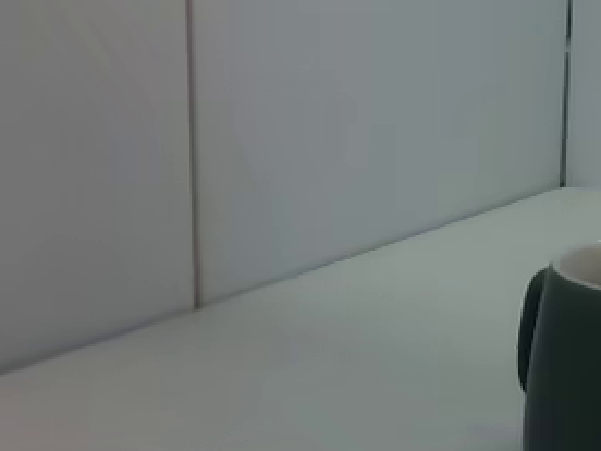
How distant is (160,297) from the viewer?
0.660m

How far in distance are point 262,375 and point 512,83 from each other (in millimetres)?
384

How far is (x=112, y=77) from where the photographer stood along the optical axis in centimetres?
61.2

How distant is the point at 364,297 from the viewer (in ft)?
2.306

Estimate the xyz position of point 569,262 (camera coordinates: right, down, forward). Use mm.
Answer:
(90, 12, 439)

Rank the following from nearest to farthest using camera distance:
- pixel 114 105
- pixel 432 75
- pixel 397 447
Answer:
pixel 397 447 < pixel 114 105 < pixel 432 75

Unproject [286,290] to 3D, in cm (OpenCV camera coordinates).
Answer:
(-0.8, 3.5, 71.6)

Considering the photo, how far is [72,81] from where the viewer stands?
0.595m

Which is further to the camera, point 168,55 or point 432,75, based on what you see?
point 432,75

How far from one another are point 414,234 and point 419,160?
1.86 inches

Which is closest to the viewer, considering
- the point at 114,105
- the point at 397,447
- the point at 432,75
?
the point at 397,447

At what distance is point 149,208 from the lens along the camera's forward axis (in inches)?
25.30

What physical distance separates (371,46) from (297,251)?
127 millimetres

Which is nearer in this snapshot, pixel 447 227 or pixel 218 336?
pixel 218 336

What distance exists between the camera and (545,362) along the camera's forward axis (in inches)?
16.58

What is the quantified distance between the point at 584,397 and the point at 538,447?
0.103 ft

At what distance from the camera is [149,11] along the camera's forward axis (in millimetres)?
623

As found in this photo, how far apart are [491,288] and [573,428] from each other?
31.1cm

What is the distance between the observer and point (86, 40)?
59.7cm

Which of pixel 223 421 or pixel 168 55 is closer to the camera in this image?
pixel 223 421

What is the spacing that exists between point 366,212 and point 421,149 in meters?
0.064

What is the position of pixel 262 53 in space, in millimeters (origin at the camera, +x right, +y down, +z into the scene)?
(-19, -89, 688)

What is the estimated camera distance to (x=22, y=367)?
60.6 cm
